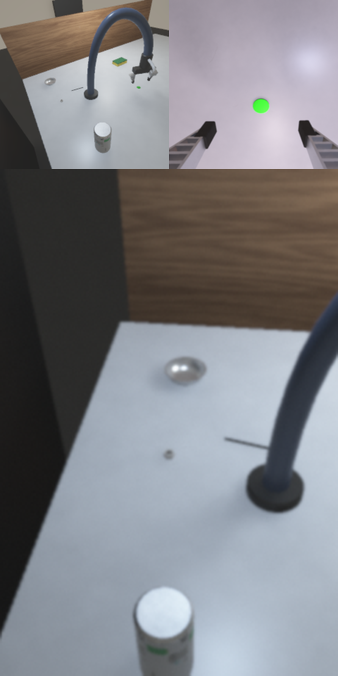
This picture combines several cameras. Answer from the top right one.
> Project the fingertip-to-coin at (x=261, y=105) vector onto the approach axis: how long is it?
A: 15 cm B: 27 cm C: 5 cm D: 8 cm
C
